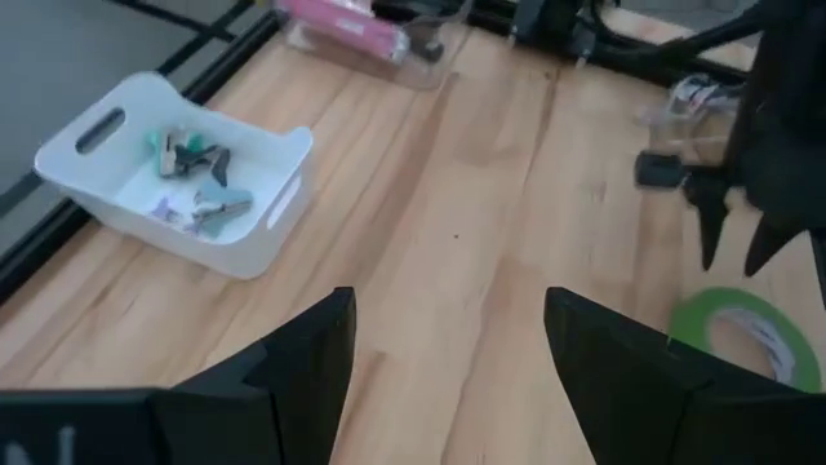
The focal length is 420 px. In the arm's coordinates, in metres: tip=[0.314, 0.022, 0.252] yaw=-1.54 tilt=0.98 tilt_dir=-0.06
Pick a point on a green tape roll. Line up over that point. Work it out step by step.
Green tape roll: at (698, 310)
Spot straight below the gripper: (390, 459)
Offset right in the picture ≈ 0.287 m
Offset up in the picture ≈ 0.123 m
Picture right, in the arm's axes = (cos(yaw), sin(yaw)) = (cos(-1.54), sin(-1.54)) = (0.031, -1.000)
Picture up, in the arm's axes = (-sin(yaw), cos(yaw)) = (1.000, 0.031)
Move = offset right · picture right + offset up · picture up = 0.287 · (0.031, -1.000) + 0.123 · (1.000, 0.031) = (0.132, -0.283) m
Goal = tip + move = (0.314, 0.022) + (0.132, -0.283) = (0.446, -0.261) m
Length of the move = √(0.132² + (-0.283)²) = 0.312 m
Already lined up (within 0.02 m)? 0.312 ≥ 0.02, so no
